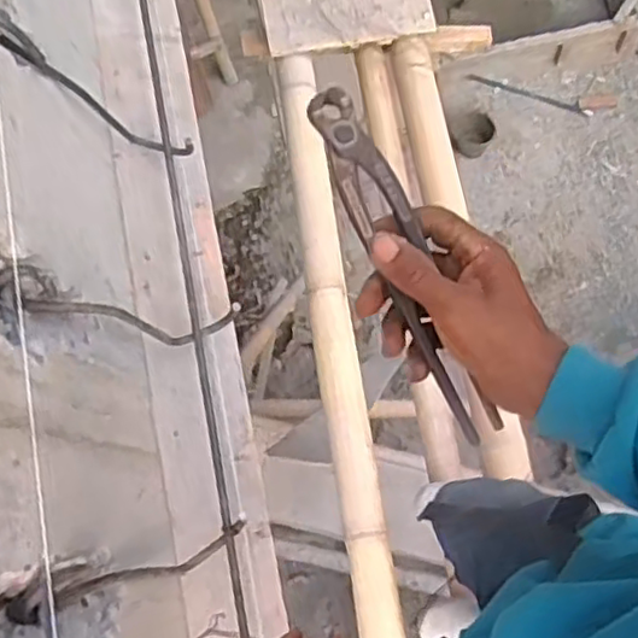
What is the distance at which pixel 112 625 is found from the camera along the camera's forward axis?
1.788ft

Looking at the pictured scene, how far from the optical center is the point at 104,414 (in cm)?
61.9

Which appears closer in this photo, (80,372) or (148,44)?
(80,372)

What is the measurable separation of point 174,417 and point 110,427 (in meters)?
0.13

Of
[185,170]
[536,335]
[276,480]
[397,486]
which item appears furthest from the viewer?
[276,480]

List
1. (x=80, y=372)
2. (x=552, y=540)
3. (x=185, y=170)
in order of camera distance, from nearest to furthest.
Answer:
(x=552, y=540)
(x=80, y=372)
(x=185, y=170)

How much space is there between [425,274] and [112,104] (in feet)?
1.80

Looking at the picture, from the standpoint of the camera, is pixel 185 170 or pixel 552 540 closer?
pixel 552 540

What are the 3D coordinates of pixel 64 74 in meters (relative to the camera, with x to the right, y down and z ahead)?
(-0.232, -0.225, 0.723)

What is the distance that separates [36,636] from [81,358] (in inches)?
8.18

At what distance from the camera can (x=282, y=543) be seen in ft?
7.74

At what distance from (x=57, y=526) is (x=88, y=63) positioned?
1.638ft

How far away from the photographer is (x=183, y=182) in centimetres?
82.9

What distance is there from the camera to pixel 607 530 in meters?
0.51

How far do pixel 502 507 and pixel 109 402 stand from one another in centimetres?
33.7

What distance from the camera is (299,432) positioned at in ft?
7.05

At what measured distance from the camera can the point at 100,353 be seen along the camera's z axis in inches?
25.35

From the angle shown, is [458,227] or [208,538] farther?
[208,538]

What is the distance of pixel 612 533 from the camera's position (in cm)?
50.0

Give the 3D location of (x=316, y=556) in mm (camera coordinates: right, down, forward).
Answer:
(-4, 735, 2344)

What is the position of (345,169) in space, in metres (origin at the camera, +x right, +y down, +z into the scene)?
(0.016, -0.087, 0.442)

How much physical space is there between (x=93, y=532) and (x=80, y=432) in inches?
2.83

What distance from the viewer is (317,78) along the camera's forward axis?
1628 millimetres
